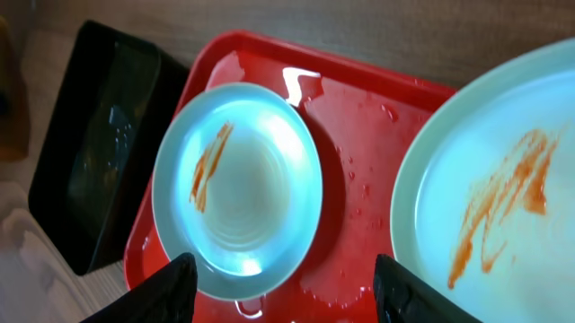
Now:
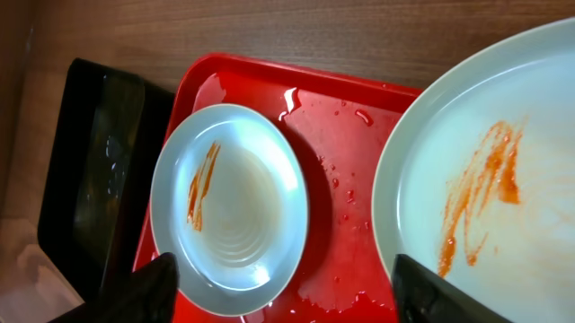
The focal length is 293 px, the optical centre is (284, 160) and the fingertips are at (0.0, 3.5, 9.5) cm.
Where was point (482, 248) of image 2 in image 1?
[500, 255]
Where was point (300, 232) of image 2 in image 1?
[310, 223]
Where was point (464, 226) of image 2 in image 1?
[483, 232]
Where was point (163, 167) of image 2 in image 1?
[169, 142]
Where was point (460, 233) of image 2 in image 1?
[478, 239]
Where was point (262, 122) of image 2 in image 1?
[281, 106]
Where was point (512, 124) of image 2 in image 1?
[548, 133]
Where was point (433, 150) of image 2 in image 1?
[461, 152]
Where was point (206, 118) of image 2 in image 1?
[220, 97]
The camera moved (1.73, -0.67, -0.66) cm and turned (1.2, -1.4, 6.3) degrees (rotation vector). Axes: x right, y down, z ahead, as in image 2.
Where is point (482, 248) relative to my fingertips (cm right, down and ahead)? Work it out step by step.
Match in image 1: (500, 255)
Lens distortion: small
Without the rotation = (500, 255) rotated by (-1.2, 1.4, -6.3) degrees = (522, 238)
Disparity in x = 522 − 482 = 40 px
Pixels from centre = 522 − 284 = 238 px
Depth = (focal length × move right − pixels from centre × move ahead) ÷ disparity = (293 × 1.73 − 238 × (-0.66)) ÷ 40 = (506.89 − (-157.08)) ÷ 40 = 663.97 ÷ 40 = 16.6 cm
Right of the camera ≈ 11.4 cm
Down from the camera ≈ 5.0 cm
Offset = (right, down, depth) − fingertips = (11.4, 5.0, 16.6) − (0.0, 3.5, 9.5) = (11.4, 1.5, 7.1) cm
If I closed now, would that point be between the fingertips? no
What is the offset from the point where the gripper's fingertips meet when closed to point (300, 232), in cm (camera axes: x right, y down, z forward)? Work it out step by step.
Match in image 1: (310, 223)
Lens distortion: small
Without the rotation = (310, 223) rotated by (-1.2, 1.4, -6.3) degrees = (325, 226)
Disparity in x = 325 − 300 = 25 px
Pixels from centre = 325 − 284 = 41 px
Depth = (focal length × move right − pixels from centre × move ahead) ÷ disparity = (293 × 1.73 − 41 × (-0.66)) ÷ 25 = (506.89 − (-27.06)) ÷ 25 = 533.95 ÷ 25 = 21.4 cm
Right of the camera = (x − centre x) × depth ÷ focal length = (300 − 284) × 21.4 ÷ 293 = 1.2 cm
Down from the camera = (y − centre y) × depth ÷ focal length = (232 − 160) × 21.4 ÷ 293 = 5.3 cm
Offset = (right, down, depth) − fingertips = (1.2, 5.3, 21.4) − (0.0, 3.5, 9.5) = (1.2, 1.8, 11.9) cm
If I closed now, would that point be between the fingertips? no
